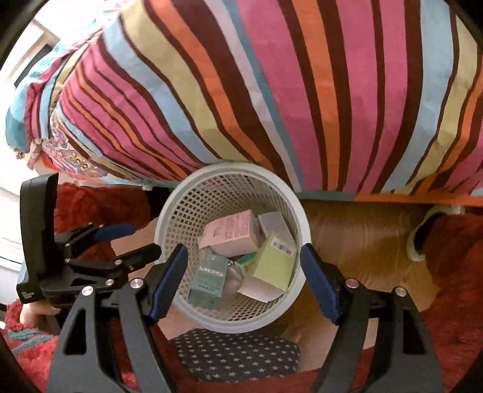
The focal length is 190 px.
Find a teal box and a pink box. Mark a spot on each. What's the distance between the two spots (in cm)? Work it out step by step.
Teal box: at (210, 280), depth ≈ 25.2 cm
Pink box: at (232, 233), depth ≈ 29.7 cm
Gap in the image plane ≈ 7.2 cm
Depth gap = 29.7 - 25.2 = 4.5 cm
Total distance = √(gap in the image plane² + depth gap²) = √(7.2² + 4.5²) = 8.5 cm
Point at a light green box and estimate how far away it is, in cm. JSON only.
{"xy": [272, 265], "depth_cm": 23.4}
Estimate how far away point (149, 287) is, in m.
0.069
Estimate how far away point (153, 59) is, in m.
0.121
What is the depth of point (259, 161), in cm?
24.5
